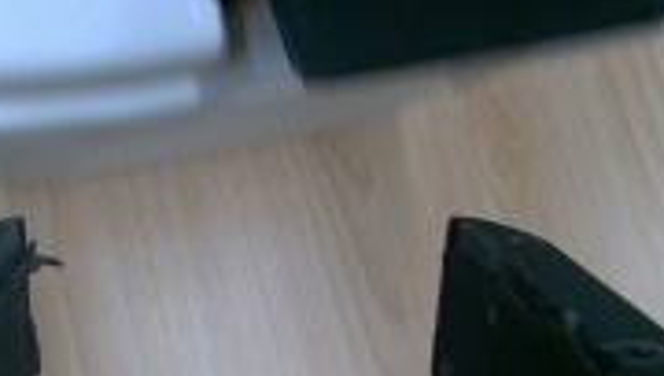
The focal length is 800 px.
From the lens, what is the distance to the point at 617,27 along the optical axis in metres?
0.13

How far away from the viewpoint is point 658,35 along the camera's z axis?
0.35 m

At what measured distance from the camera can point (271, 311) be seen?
0.27 meters

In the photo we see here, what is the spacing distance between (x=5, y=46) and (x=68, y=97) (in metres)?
0.01

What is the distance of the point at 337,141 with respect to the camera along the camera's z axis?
0.29 m

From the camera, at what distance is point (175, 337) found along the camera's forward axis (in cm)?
26.0

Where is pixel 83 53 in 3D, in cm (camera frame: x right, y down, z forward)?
(-3.8, -2.1, 11.9)

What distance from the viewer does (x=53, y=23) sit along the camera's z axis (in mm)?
118

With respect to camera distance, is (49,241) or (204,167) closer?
(49,241)

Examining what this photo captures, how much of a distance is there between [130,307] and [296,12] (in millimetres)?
165

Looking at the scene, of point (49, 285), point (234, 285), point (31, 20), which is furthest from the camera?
point (234, 285)

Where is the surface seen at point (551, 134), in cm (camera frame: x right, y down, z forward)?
(8.0, -2.0, 32.7)

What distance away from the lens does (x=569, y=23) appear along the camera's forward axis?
13.0 cm

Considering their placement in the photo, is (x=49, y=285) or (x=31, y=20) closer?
(x=31, y=20)

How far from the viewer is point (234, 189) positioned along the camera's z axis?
0.907 feet

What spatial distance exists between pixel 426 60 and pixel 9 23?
2.43 inches

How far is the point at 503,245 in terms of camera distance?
95 mm

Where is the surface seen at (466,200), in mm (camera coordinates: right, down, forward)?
(47, 5, 309)

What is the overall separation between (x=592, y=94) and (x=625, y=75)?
0.057 ft

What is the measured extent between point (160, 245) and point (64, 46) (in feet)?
0.50

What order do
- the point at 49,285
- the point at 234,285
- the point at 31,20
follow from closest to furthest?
the point at 31,20 < the point at 49,285 < the point at 234,285

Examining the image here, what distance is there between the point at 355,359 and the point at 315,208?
0.05m
